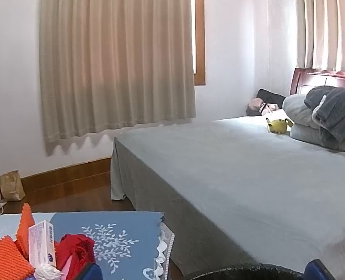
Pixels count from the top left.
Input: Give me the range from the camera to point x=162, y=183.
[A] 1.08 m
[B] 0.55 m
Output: A
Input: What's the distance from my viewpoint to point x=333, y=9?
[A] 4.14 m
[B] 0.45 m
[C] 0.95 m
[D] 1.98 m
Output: D
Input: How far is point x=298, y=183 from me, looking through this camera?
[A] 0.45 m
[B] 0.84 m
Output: B
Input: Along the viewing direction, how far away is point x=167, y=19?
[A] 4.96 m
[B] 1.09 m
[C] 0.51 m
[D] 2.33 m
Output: D
